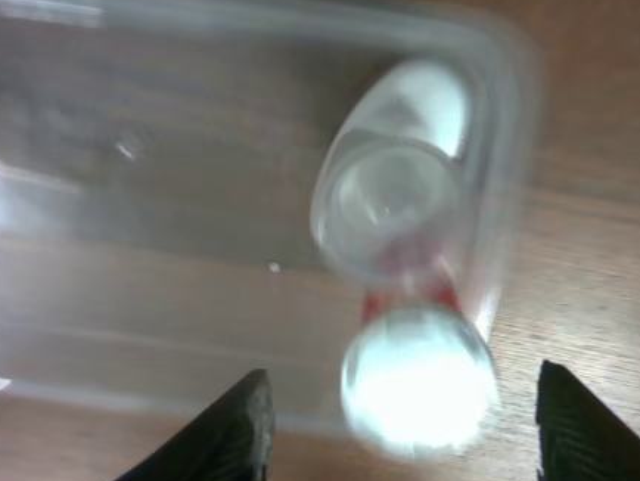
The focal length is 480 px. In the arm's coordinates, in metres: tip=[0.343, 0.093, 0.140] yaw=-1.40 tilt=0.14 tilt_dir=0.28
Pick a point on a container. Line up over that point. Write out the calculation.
Container: pixel (140, 96)
Going straight down, the gripper lands at: (386, 382)
Error right in the picture ~ -0.120 m
Error up in the picture ~ 0.052 m
Picture right, in the arm's axes = (cos(yaw), sin(yaw)) = (cos(-1.40), sin(-1.40)) = (0.170, -0.985)
Picture up, in the arm's axes = (-sin(yaw), cos(yaw)) = (0.985, 0.170)
Move = error right * picture right + error up * picture up = -0.120 * (0.170, -0.985) + 0.052 * (0.985, 0.170) = (0.031, 0.127) m
Goal = tip + move = (0.343, 0.093) + (0.031, 0.127) = (0.374, 0.220) m
Length of the move = sqrt(0.031**2 + 0.127**2) = 0.131 m
Lined up to begin with (within 0.02 m)? 0.131 >= 0.02, so no
